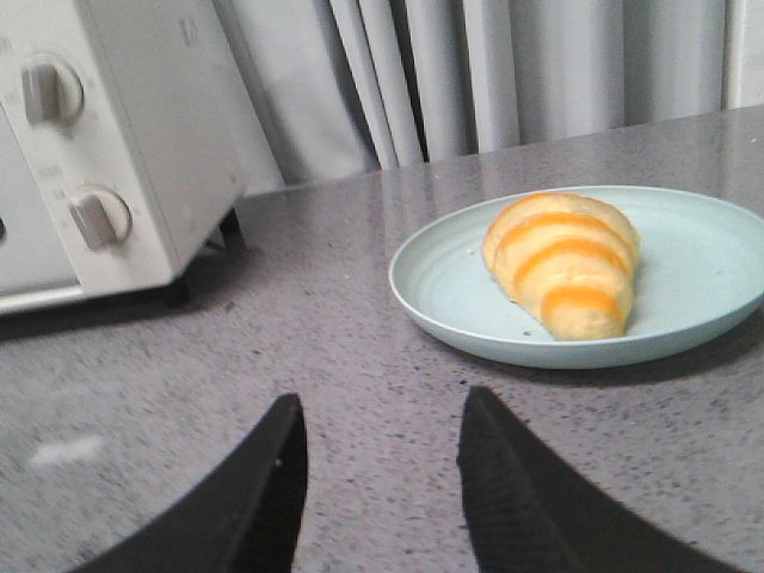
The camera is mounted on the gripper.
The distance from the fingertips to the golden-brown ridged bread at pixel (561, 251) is 197 millimetres.
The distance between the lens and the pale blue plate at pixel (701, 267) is 320 millimetres.
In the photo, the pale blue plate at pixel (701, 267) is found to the right of the gripper.
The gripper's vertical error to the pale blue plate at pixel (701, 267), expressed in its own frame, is 38 millimetres down.
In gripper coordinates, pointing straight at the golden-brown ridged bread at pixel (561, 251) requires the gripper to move down.
